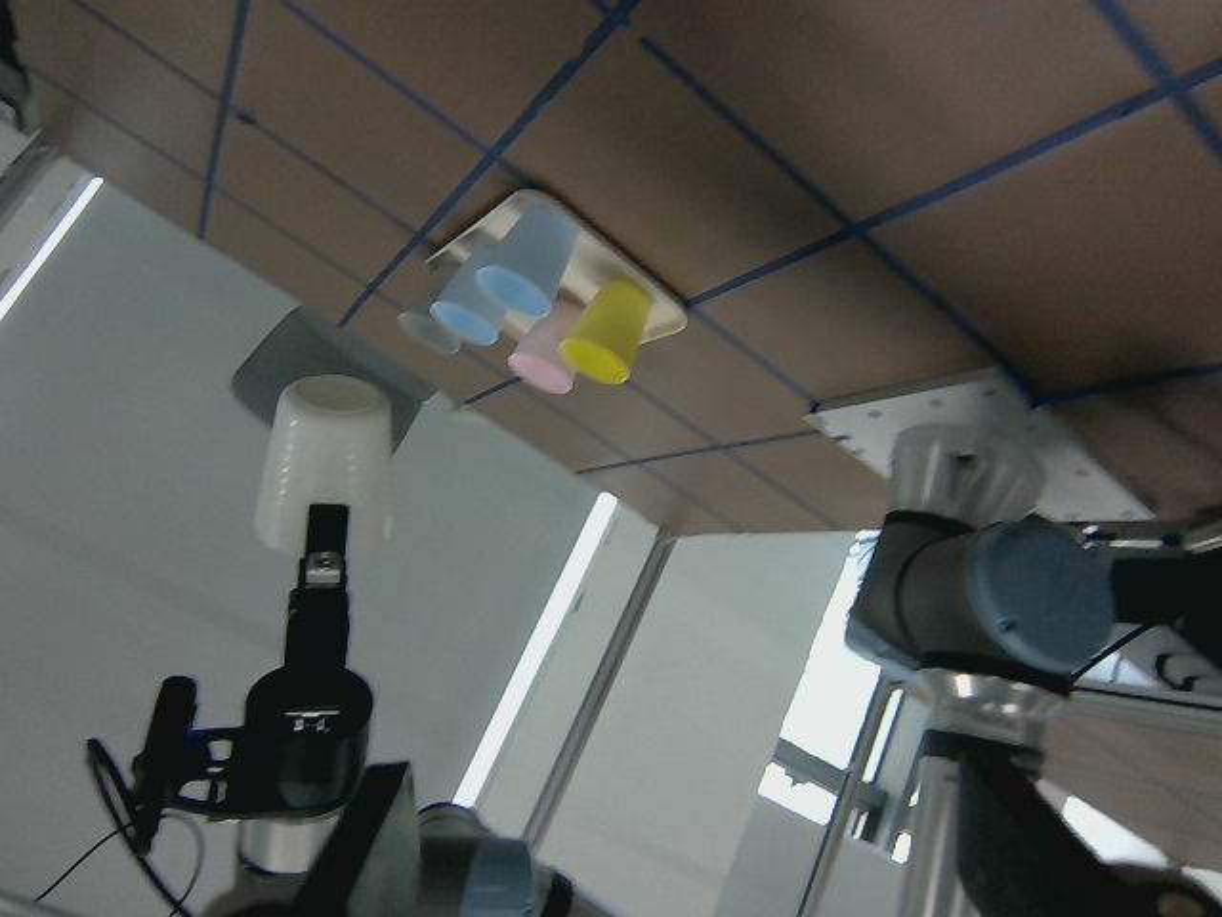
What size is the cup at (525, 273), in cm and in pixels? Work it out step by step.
Physical span ≈ 10.6 cm
Opposite edges: (504, 304), (565, 217)
Apparent span = √((565 − 504)² + (304 − 217)²) = 106 px
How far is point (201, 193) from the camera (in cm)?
117.0
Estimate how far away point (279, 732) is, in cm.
46.1
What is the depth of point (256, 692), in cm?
46.3
